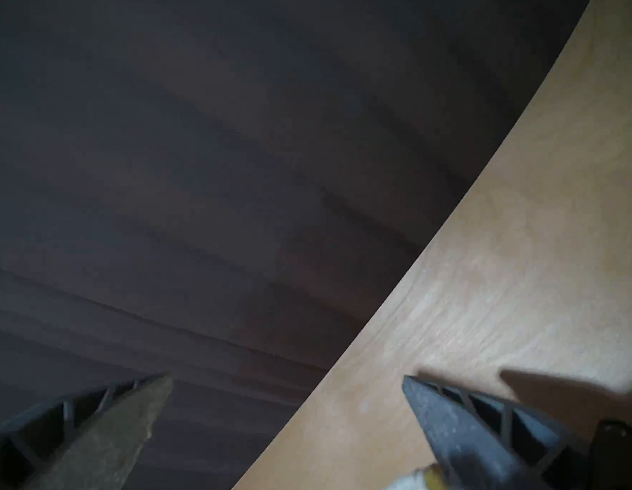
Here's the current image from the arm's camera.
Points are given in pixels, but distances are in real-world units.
For the log: distance between pixel <220, 387> and pixel <119, 229>?
~542 mm.
For the log: distance between pixel <158, 18> and pixel <614, 344>?
~689 mm.
For the log: distance between pixel <195, 162> and pixel <536, 342>?
~641 mm.
Quick one: how much further out is pixel <119, 229> than pixel <239, 6>?
~95 mm.
